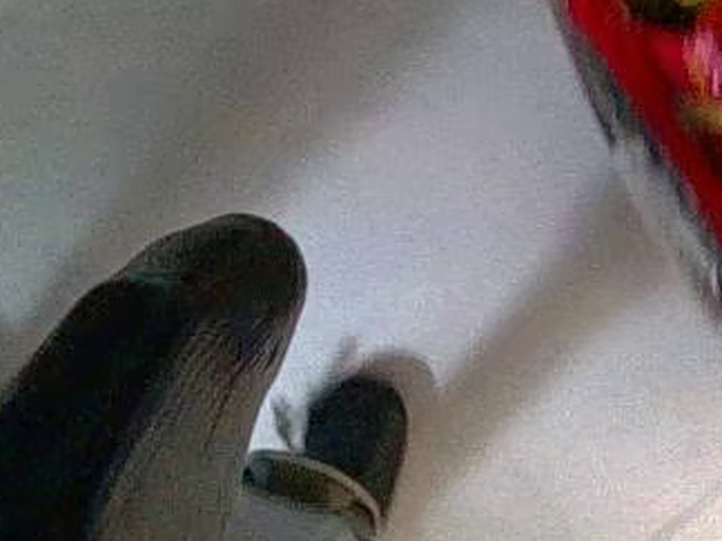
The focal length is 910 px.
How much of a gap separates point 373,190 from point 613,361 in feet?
0.685

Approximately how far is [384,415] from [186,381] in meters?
0.559

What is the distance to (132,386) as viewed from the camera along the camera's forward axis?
0.230ft

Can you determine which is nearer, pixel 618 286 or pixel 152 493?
pixel 152 493

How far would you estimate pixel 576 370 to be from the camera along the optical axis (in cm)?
63.6

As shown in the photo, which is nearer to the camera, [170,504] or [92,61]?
[170,504]

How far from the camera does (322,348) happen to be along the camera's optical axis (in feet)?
2.123

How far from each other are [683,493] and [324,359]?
272 mm

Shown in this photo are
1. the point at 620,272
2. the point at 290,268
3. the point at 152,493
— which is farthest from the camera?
the point at 620,272

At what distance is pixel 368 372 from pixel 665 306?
21.4 centimetres

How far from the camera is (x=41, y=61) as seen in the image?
631mm

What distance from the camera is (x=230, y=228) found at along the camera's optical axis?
0.098 m

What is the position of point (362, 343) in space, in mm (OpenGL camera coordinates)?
(2, -50, -644)

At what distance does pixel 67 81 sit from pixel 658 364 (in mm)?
451

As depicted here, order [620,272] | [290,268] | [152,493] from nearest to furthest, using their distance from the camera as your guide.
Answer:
[152,493] < [290,268] < [620,272]

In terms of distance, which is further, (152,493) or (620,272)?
(620,272)

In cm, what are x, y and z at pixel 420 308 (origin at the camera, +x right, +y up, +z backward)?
(4.2, -2.6, -63.8)

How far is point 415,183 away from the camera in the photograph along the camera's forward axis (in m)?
0.629

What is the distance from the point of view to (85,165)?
642 mm

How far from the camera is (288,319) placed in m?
0.108

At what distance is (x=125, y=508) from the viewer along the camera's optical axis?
2.66 inches

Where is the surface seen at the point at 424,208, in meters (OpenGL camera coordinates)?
(0.045, 0.044, -0.631)

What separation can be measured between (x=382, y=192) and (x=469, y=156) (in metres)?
0.065
